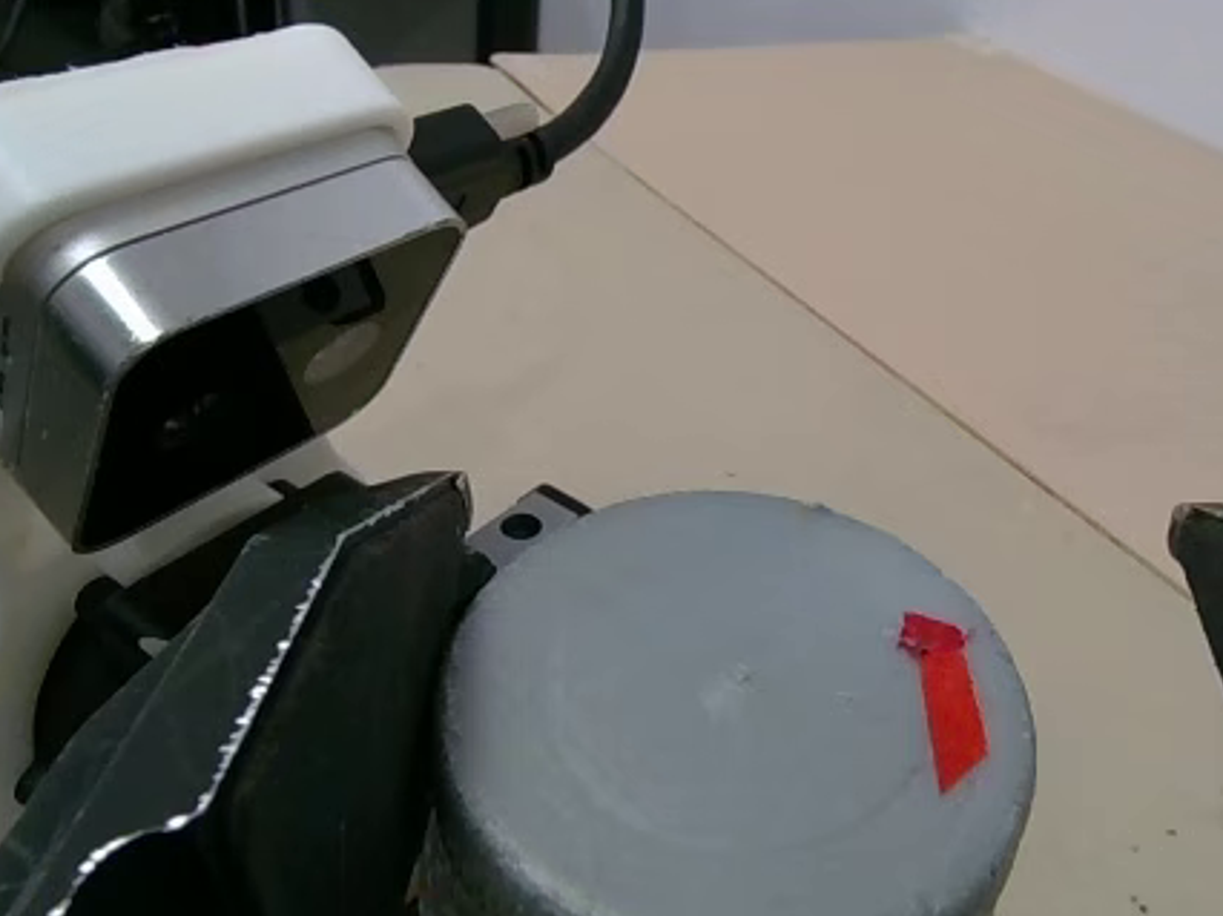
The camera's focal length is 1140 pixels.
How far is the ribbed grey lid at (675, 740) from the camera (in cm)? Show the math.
Physical span ~ 4.1 cm
Opposite edges: (440, 697), (1027, 806)
Span in pixels = sqrt((1027 - 440)**2 + (806 - 697)**2) = 597 px
Distance = focal length * physical span / span in pixels = 1140 * 4.1 / 597 = 7.8 cm
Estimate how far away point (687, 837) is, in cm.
7.5
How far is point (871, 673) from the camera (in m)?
0.087
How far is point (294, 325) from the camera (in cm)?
11.3
